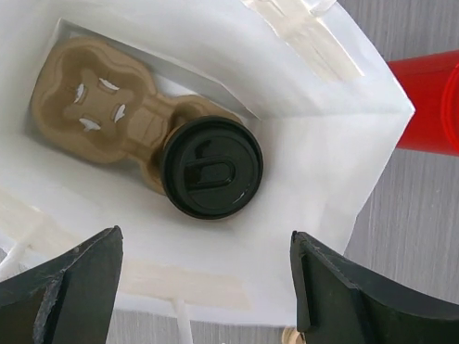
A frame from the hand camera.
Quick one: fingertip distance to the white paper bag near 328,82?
107 millimetres
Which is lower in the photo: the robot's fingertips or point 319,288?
point 319,288
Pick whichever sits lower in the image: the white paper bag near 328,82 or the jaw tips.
the jaw tips
